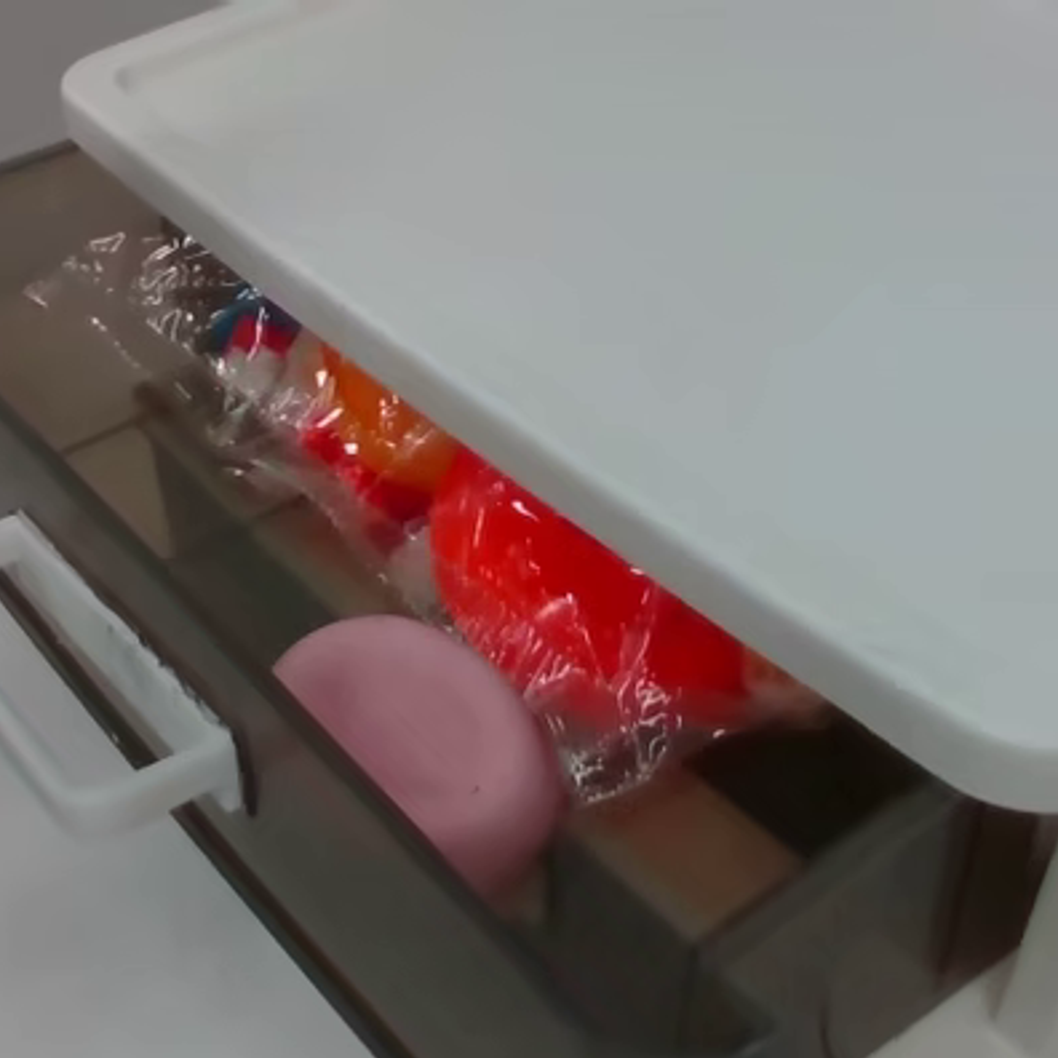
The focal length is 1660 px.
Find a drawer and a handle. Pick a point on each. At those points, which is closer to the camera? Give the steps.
Drawer: at (741, 923), depth ≈ 26.2 cm
Handle: at (201, 768), depth ≈ 33.3 cm
Comparison: 26.2 < 33.3
Answer: drawer
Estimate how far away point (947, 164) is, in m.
0.384
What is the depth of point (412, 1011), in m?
0.320
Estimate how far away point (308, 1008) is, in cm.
56.7
